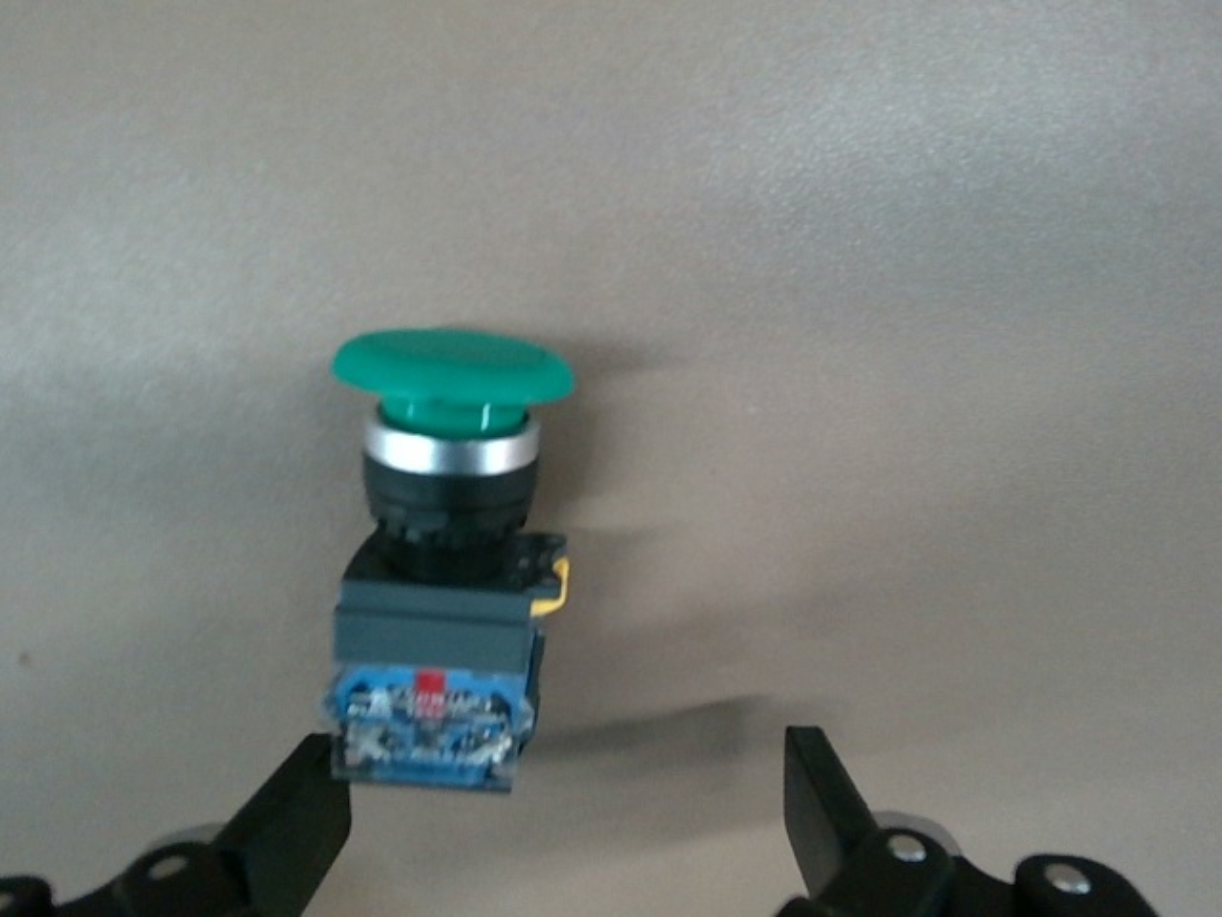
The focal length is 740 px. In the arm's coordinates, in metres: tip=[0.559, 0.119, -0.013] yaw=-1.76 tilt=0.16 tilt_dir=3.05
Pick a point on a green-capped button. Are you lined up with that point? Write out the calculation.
Green-capped button: pixel (447, 383)
Spot straight below the gripper: (570, 746)
Error right in the picture ≈ -0.014 m
Error up in the picture ≈ 0.085 m
Picture right, in the arm's axes = (cos(yaw), sin(yaw)) = (cos(-1.76), sin(-1.76)) = (-0.188, -0.982)
Picture up, in the arm's axes = (-sin(yaw), cos(yaw)) = (0.982, -0.188)
Move = error right × picture right + error up × picture up = -0.014 × (-0.188, -0.982) + 0.085 × (0.982, -0.188) = (0.086, -0.002) m
New position = tip + move = (0.559, 0.119) + (0.086, -0.002) = (0.645, 0.117) m
Distance to move = √(0.086² + (-0.002)²) = 0.086 m
Lined up (within 0.02 m)? 0.086 ≥ 0.02, so no
